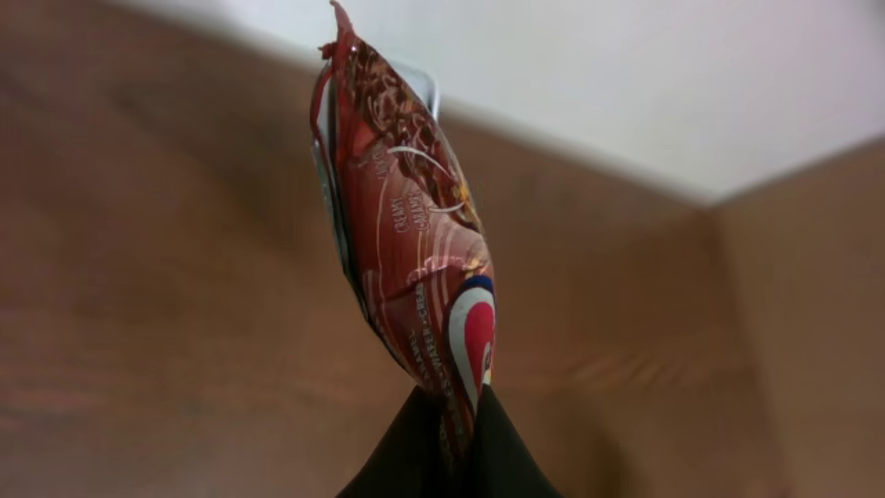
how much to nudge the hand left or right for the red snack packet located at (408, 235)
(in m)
Best guess: 0.006 m left.
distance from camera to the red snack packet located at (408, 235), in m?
I'd estimate 0.082 m.
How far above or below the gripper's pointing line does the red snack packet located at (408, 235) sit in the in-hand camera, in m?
I'd say 0.038 m up.
